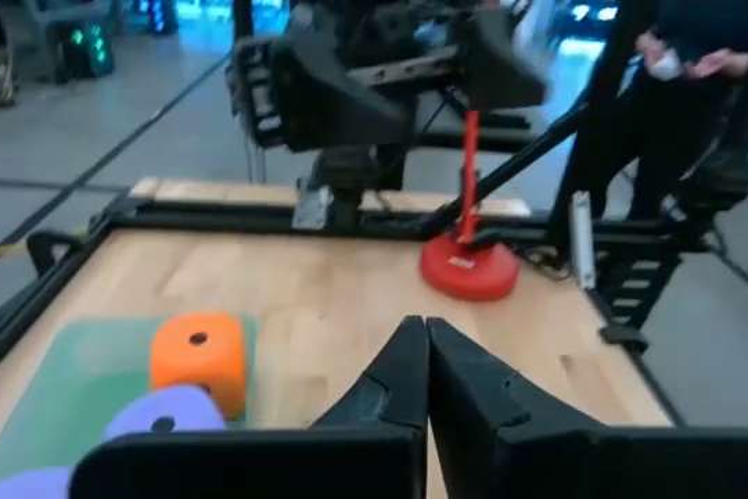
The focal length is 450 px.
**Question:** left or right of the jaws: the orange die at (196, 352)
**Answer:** left

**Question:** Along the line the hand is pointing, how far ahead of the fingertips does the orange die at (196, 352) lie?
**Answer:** 24.8cm

